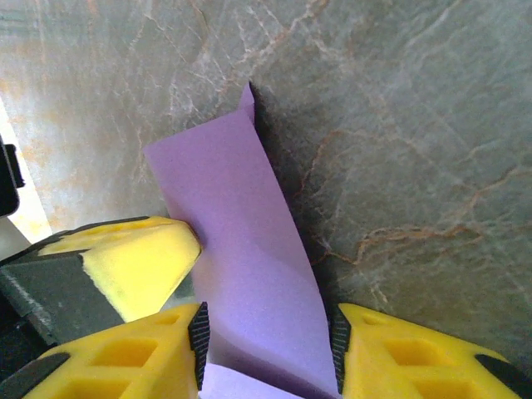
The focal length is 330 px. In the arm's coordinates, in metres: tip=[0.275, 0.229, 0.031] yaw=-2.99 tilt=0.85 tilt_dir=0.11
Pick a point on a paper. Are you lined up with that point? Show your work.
Paper: at (250, 241)
Where the gripper would land, going straight down: (295, 302)
Offset right in the image ~ -0.020 m
Offset up in the image ~ 0.013 m
Image right, in the arm's axes = (cos(yaw), sin(yaw)) = (cos(-2.99), sin(-2.99)) = (-0.989, -0.151)
Image up, in the arm's axes = (-sin(yaw), cos(yaw)) = (0.151, -0.989)
Move = offset right * image right + offset up * image up = -0.020 * (-0.989, -0.151) + 0.013 * (0.151, -0.989) = (0.022, -0.010) m
Target = tip + move = (0.275, 0.229) + (0.022, -0.010) = (0.297, 0.219) m
Length of the move = sqrt(0.022**2 + (-0.010)**2) = 0.024 m
Lined up (within 0.02 m)? 0.024 >= 0.02, so no
